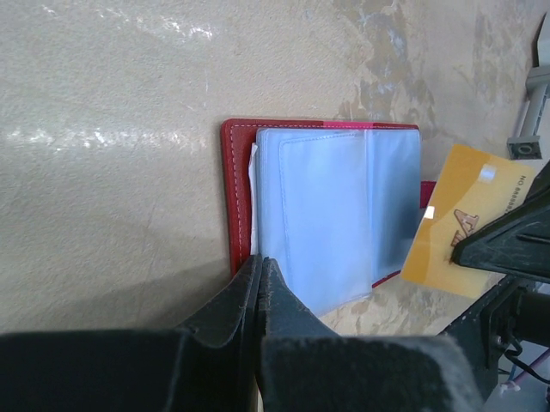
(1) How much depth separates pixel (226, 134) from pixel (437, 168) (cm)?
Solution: ~14.2cm.
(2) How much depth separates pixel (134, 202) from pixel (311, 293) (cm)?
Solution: ~4.9cm.
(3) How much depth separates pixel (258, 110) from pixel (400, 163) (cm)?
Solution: ~6.1cm.
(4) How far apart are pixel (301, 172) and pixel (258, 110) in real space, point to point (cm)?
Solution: ~3.5cm.
